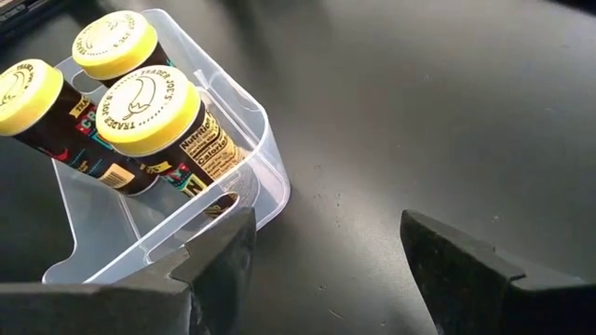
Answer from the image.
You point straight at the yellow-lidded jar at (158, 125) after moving 7.7 centimetres left and 2.6 centimetres up.
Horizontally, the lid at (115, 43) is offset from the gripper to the left.
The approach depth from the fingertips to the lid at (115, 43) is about 9.6 centimetres.
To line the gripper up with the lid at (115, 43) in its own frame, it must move 6.4 centimetres up.
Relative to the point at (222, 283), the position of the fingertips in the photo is higher.
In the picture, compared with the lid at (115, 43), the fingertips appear lower.
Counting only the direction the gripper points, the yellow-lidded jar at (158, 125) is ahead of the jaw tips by 4.1 centimetres.
